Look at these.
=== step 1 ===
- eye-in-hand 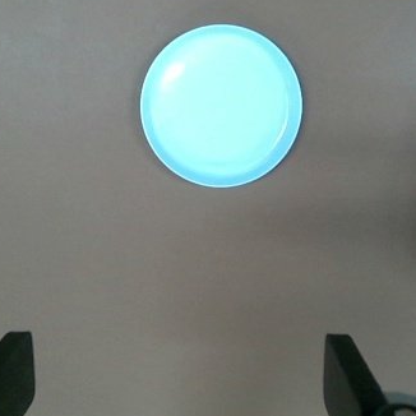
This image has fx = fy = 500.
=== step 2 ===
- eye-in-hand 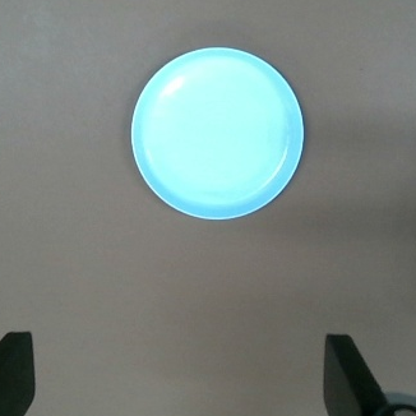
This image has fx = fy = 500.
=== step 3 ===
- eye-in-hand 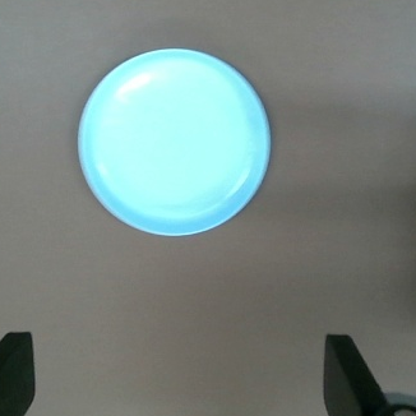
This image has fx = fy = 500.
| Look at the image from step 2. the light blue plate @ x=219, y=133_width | 188 mm |
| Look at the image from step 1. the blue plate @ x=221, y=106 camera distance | 579 mm |
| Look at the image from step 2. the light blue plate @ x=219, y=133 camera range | 544 mm |
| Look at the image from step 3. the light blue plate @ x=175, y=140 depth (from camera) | 498 mm |
